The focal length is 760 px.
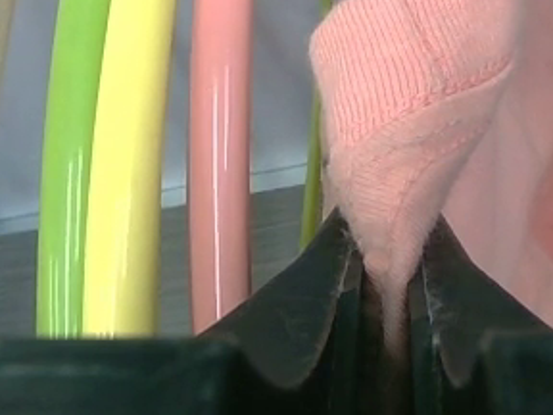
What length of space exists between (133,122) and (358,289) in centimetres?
5.5

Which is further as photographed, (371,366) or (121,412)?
(371,366)

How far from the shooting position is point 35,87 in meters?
0.620

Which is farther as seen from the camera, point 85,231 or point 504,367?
point 85,231

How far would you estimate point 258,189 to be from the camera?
2.374 feet

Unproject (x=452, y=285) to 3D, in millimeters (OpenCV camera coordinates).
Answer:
(23, 10, 97)

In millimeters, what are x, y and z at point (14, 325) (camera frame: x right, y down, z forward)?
(-236, 105, 749)

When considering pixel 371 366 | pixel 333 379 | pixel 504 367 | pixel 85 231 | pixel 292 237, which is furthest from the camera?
pixel 292 237

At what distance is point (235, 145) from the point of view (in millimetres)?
129

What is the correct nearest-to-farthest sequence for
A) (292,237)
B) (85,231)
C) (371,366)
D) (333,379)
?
(333,379) → (371,366) → (85,231) → (292,237)

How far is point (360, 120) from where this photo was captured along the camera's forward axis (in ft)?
0.346

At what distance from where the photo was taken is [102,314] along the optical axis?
0.129m

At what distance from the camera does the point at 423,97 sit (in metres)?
0.104

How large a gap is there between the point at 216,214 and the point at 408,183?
0.036 metres

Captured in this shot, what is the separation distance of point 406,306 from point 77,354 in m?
0.072

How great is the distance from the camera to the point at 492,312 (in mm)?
88

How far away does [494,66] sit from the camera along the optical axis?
0.356ft

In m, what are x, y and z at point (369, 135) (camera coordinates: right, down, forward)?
(0.013, -0.010, 0.105)

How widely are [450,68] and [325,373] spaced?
54mm

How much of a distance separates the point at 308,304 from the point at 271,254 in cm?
59.6

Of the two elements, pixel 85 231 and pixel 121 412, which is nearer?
pixel 121 412

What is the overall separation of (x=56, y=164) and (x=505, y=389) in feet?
0.360

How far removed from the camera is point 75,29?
135 mm
